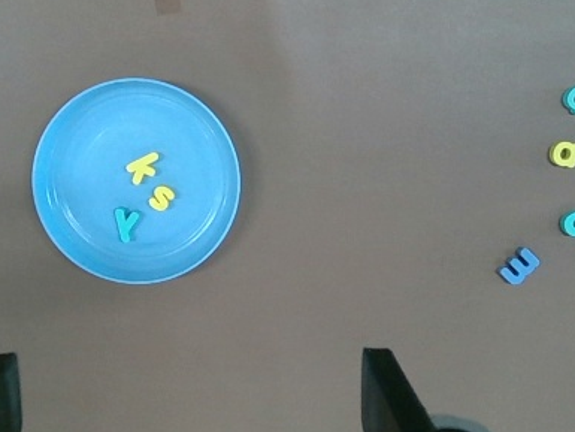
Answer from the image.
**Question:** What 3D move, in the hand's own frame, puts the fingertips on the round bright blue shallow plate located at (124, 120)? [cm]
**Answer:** left 9.3 / up 4.9 / forward 40.4

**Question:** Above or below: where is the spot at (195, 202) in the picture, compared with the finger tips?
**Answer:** Above.

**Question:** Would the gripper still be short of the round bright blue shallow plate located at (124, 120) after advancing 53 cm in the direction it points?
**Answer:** No.

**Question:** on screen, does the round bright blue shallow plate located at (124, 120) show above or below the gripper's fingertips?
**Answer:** Above.

